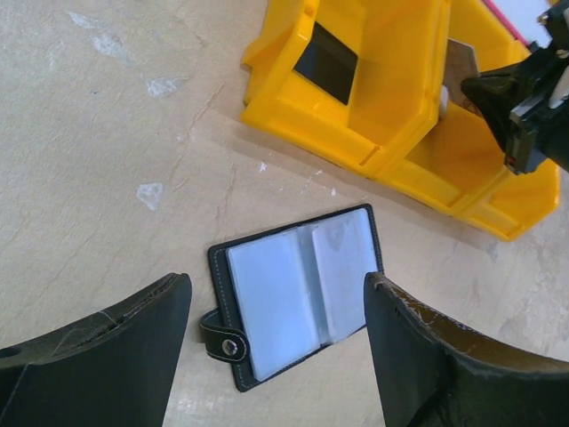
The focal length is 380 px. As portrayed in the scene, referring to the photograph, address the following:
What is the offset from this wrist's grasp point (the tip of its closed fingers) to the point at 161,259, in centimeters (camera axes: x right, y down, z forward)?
(-7.3, 0.2, 9.2)

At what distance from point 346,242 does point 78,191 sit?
0.195m

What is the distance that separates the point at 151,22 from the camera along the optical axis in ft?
0.805

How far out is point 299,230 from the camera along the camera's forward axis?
0.294 m

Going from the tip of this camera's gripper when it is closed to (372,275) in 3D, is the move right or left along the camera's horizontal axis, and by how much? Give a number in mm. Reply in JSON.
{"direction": "right", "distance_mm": 36}

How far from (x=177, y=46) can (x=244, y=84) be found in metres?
0.052

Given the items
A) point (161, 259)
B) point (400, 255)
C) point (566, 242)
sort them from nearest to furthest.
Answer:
point (161, 259), point (400, 255), point (566, 242)

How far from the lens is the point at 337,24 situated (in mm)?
334

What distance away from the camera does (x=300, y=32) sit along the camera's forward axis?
0.694 ft

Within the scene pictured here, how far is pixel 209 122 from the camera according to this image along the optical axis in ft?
0.866

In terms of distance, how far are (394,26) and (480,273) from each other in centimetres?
30.0

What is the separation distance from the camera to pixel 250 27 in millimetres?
286

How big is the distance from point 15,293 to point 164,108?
133mm

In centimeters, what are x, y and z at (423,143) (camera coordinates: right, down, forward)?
(14.5, -7.2, 39.2)

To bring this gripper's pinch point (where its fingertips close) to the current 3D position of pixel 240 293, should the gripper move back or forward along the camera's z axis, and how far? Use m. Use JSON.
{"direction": "forward", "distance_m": 0.113}

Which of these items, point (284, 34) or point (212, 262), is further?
point (212, 262)

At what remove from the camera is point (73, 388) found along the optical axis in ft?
0.229

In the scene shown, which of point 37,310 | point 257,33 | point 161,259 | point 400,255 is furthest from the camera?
point 400,255

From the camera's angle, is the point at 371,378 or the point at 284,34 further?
the point at 371,378

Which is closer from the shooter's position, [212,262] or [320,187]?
[212,262]

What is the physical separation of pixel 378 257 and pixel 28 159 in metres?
0.264

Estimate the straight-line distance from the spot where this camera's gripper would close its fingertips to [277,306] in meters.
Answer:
0.135

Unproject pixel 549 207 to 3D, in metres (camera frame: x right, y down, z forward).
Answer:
(0.283, -0.006, 0.395)

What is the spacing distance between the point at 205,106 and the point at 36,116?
0.325ft

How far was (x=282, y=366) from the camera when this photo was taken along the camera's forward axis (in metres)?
0.275

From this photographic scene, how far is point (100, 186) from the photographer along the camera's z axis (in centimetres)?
22.3

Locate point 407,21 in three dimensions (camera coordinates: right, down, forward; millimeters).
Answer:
(98, -152, 301)
